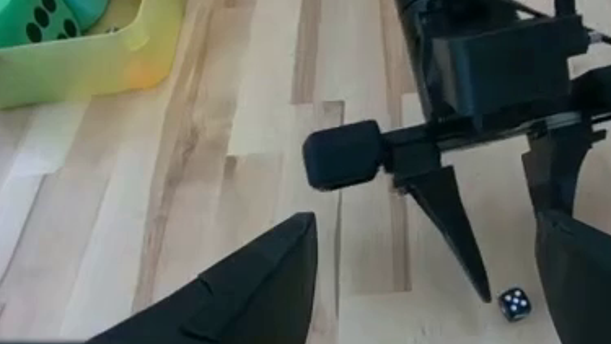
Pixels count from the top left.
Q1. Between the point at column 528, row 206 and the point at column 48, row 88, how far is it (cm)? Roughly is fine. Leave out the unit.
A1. 39

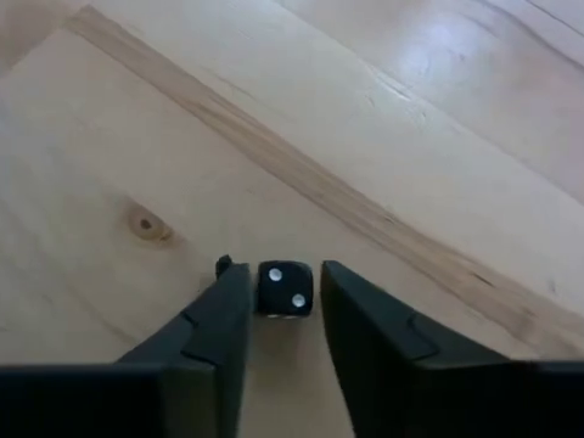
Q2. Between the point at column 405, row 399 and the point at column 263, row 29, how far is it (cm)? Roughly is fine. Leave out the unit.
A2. 12

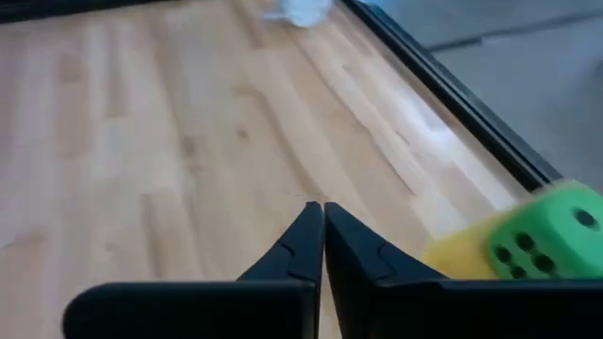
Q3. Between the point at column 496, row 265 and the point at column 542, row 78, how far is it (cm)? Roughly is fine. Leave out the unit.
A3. 214

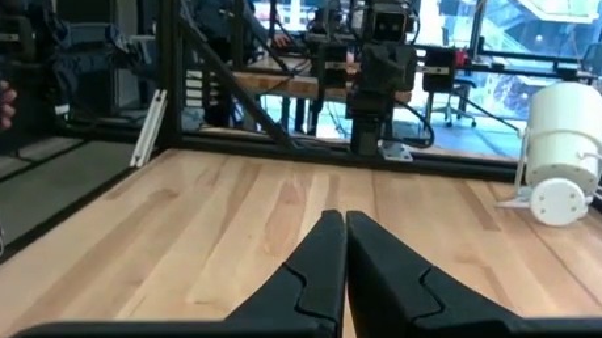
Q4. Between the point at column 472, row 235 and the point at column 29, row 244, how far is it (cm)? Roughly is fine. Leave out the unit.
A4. 51

